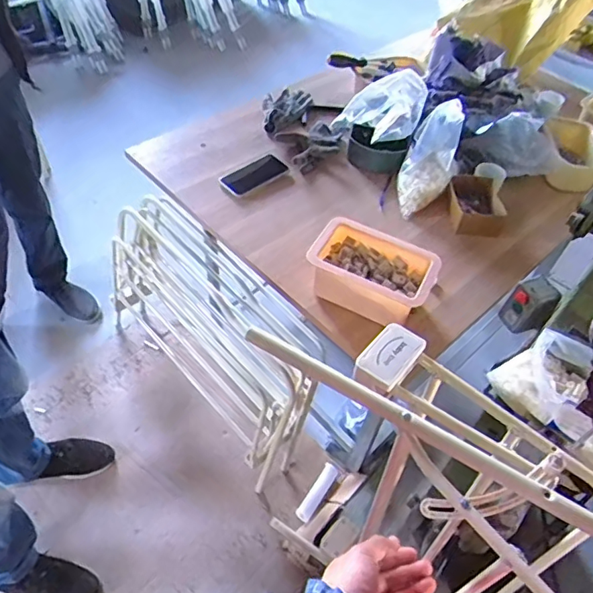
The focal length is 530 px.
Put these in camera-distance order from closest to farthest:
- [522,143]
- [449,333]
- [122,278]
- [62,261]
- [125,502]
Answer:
[449,333] < [522,143] < [125,502] < [122,278] < [62,261]

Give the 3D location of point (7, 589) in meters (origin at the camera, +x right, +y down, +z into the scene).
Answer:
(-0.646, 0.655, 1.186)

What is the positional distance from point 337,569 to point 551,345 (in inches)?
17.17

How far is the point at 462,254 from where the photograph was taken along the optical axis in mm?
1087

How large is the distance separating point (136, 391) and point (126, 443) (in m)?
0.17

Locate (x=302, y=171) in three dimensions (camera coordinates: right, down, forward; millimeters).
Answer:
(14, -274, 1165)

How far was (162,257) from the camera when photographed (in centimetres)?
148.9

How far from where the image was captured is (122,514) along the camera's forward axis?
136.1cm

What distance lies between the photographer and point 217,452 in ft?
4.92

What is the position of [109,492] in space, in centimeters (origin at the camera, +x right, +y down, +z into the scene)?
(-48.8, 51.1, 138.3)

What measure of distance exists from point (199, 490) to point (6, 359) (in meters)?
0.71

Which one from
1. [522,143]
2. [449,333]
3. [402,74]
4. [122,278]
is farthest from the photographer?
[122,278]

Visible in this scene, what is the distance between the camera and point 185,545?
1.35 metres

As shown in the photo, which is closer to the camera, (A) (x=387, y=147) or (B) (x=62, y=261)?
(A) (x=387, y=147)

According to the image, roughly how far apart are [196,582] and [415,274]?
3.057 feet

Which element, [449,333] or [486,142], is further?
[486,142]

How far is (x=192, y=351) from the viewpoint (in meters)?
1.45

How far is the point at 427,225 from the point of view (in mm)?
1103

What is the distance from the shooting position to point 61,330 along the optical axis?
5.504 ft

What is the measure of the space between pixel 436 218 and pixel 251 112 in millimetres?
518

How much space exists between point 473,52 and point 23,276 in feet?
4.65

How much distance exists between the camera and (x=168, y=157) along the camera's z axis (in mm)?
1140

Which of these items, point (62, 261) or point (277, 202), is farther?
point (62, 261)
